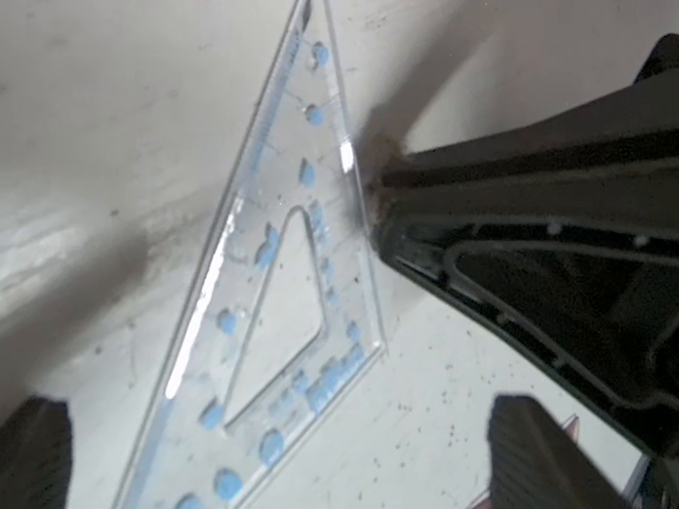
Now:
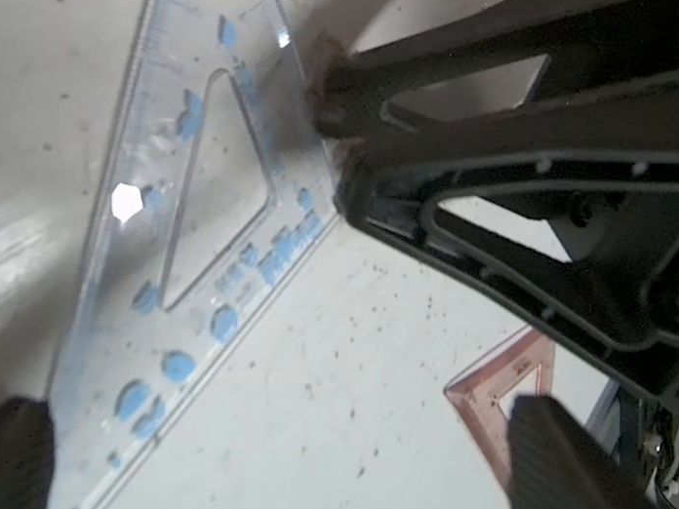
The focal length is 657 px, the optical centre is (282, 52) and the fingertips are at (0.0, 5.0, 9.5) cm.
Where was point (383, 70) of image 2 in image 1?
[438, 173]
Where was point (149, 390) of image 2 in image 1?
[200, 505]
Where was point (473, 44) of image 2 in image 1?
[527, 155]
